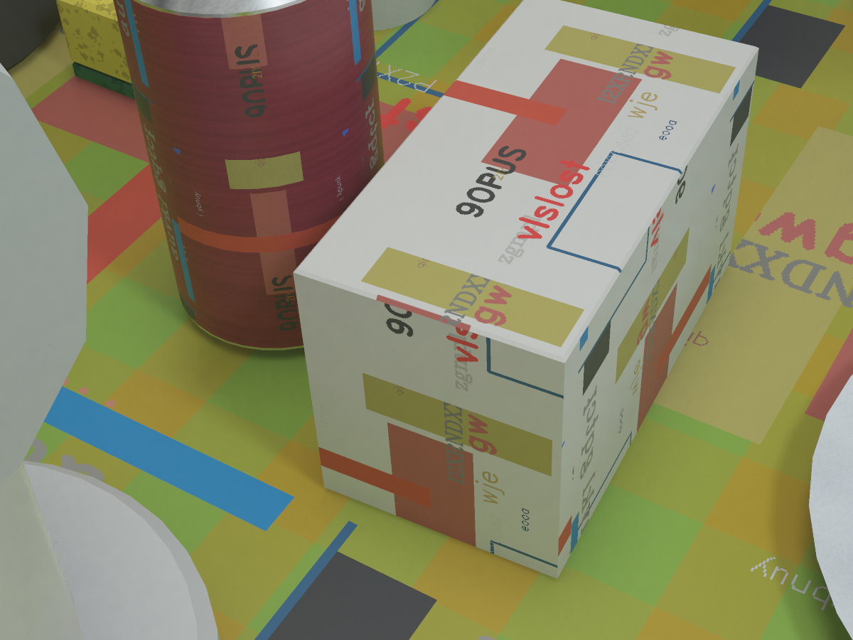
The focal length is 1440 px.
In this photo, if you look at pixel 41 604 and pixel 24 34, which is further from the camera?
pixel 24 34

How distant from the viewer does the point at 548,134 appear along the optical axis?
1.199ft

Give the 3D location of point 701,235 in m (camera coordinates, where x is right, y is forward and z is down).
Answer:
(0.075, 0.396, -0.023)

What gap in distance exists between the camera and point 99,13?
50.0 centimetres

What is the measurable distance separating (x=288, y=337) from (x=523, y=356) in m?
0.121

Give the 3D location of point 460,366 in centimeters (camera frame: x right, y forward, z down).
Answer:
(0.8, 32.7, 1.1)

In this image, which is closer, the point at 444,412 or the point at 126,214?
the point at 444,412

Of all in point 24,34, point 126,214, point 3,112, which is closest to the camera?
point 3,112

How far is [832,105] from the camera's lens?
0.501 meters

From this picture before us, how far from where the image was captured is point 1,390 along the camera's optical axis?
203mm

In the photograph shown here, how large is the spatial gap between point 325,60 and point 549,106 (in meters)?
0.059

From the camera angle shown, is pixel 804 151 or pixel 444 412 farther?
pixel 804 151

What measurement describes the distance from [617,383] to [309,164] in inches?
3.88

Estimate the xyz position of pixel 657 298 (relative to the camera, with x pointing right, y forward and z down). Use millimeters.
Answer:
(59, 370, -6)

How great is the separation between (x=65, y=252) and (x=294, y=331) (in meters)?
0.223

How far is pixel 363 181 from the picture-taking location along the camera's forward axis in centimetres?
39.8

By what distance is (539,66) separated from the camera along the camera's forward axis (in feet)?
1.269

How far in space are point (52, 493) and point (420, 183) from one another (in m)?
0.116

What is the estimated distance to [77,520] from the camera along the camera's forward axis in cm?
34.1

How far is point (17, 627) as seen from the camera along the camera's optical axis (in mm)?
272

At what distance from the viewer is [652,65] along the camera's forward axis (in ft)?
1.263

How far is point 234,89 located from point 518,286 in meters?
0.090

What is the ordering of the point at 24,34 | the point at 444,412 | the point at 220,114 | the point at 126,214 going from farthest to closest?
the point at 24,34
the point at 126,214
the point at 220,114
the point at 444,412
